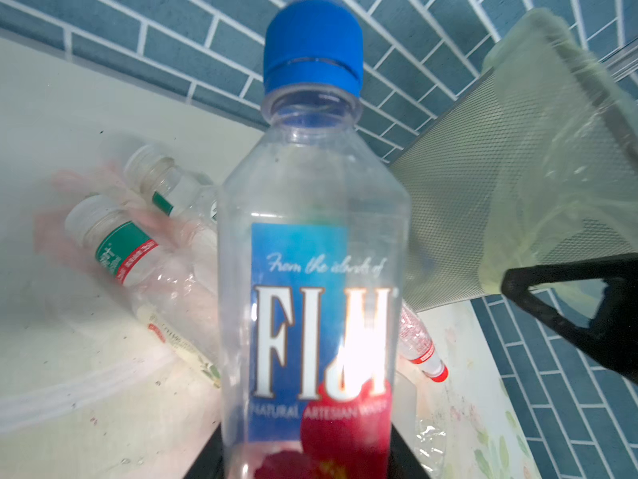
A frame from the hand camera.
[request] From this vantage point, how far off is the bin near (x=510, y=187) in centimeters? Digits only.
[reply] 25
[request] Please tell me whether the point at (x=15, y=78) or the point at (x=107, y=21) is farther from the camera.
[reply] point at (x=107, y=21)
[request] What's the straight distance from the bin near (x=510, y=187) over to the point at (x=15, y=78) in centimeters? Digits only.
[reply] 44
